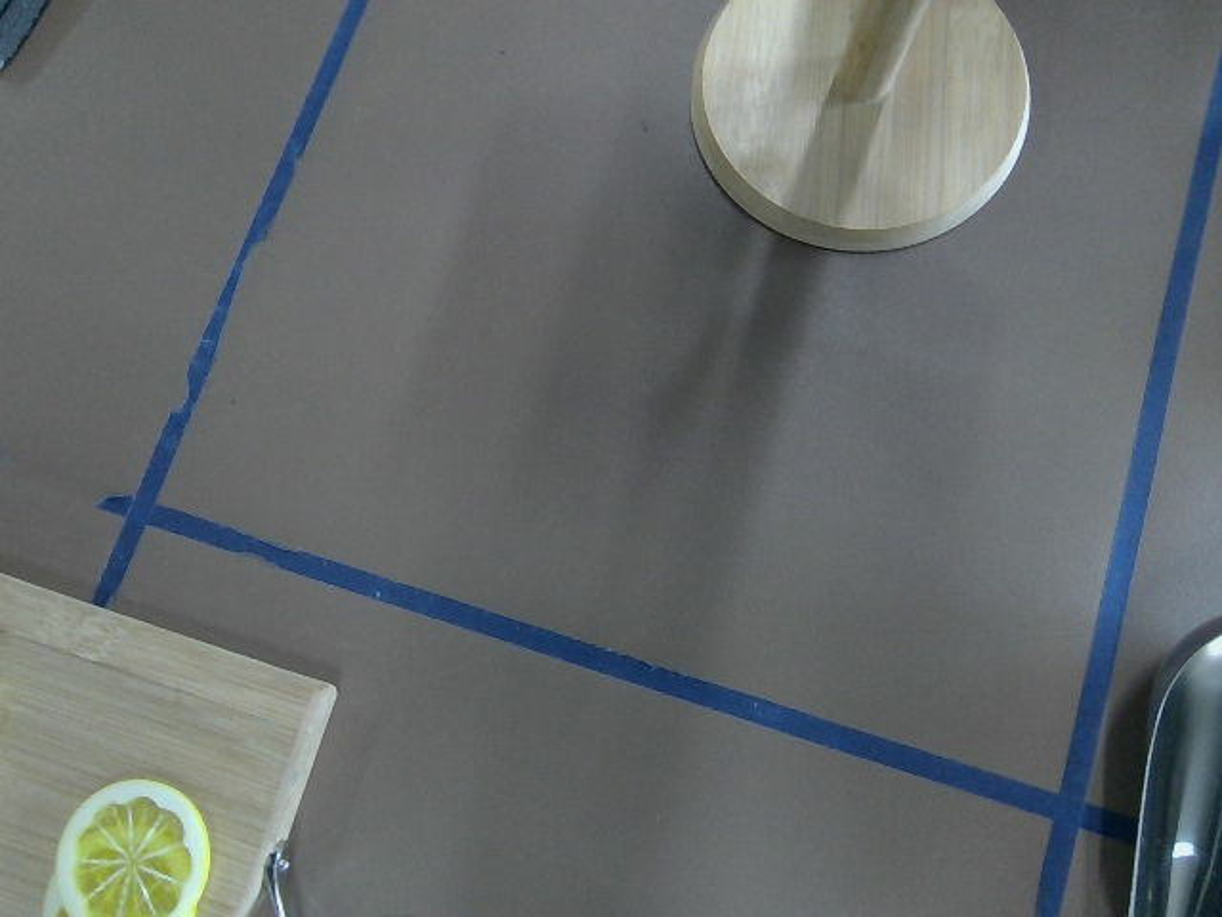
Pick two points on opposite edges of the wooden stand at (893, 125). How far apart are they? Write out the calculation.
Actual span ~ 14.6 cm
Edge pixels: (694, 125), (1026, 125)
Span in the image = 1026 - 694 = 332 px
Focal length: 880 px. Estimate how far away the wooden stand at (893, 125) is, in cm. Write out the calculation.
Distance = focal length * actual span / span in the image = 880 * 14.6 / 332 = 38.7 cm
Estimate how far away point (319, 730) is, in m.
0.356
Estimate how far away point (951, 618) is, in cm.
35.9
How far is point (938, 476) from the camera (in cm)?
37.1
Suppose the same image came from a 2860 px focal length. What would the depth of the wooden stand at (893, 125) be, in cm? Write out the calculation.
Distance = focal length * actual span / span in the image = 2860 * 14.6 / 332 = 125.8 cm
